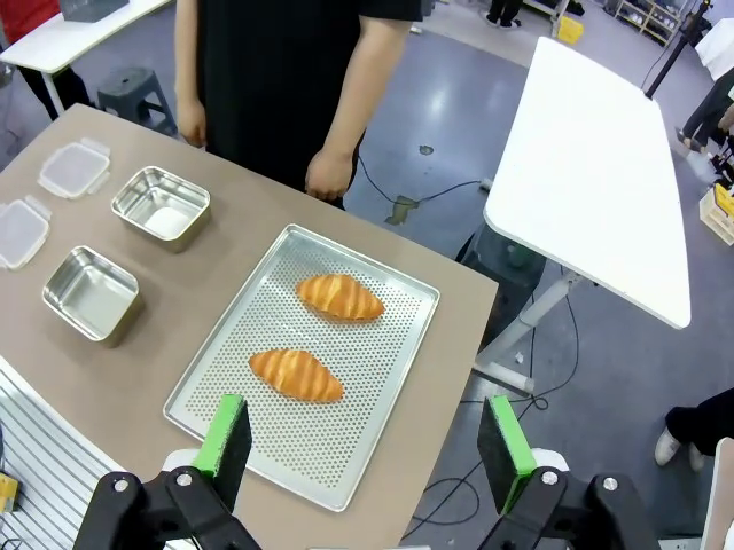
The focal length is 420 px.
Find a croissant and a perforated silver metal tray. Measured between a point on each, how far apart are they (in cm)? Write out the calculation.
Croissant: at (296, 375), depth ≈ 58.2 cm
Perforated silver metal tray: at (312, 449), depth ≈ 57.4 cm
Difference in the image plane ≈ 11.4 cm
Depth difference = 58.2 - 57.4 = 0.8 cm
Distance = √(difference in the image plane² + depth difference²) = √(11.4² + 0.8²) = 11.4 cm
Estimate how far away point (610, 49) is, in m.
3.641
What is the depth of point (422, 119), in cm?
235.1
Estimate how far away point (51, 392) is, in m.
0.539
